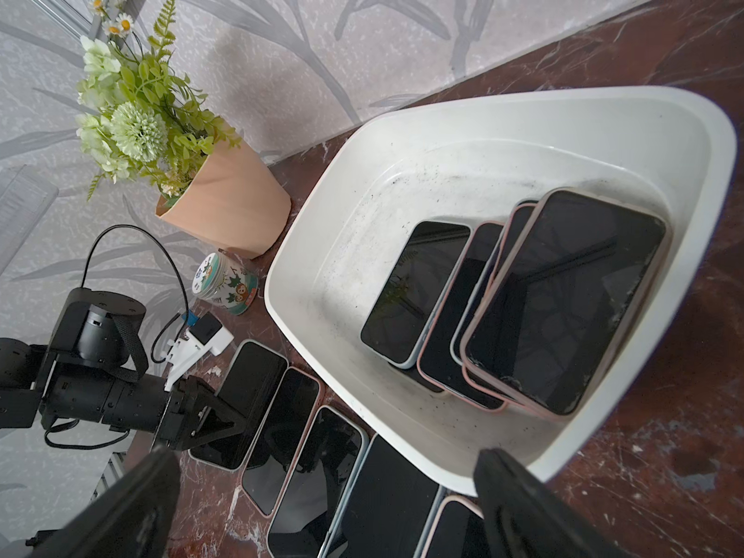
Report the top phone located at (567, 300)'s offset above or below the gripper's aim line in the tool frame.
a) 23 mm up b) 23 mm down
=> b)
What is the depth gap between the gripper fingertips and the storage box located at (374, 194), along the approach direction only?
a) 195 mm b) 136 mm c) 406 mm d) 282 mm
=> c)
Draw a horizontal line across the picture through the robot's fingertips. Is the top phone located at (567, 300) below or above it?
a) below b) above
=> b)
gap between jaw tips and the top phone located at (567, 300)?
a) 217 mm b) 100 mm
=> a)
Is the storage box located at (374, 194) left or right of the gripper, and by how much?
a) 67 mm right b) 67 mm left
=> a)
